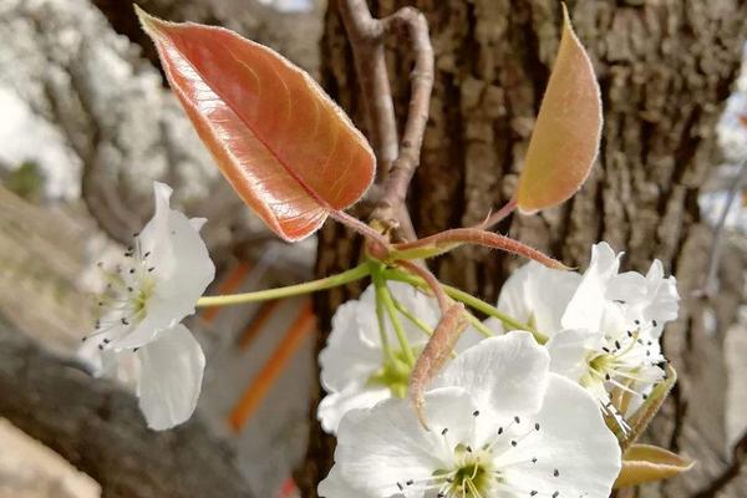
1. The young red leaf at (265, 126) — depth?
About 150 mm.
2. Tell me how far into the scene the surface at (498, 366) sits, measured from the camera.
I'd say 146 mm.
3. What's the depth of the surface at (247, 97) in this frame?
The camera is 148 mm from the surface at (247, 97).
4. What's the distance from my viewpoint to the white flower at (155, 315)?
Its depth is about 161 mm.
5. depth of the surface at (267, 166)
About 150 mm.
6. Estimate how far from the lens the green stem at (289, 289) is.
Somewhere near 163 mm.
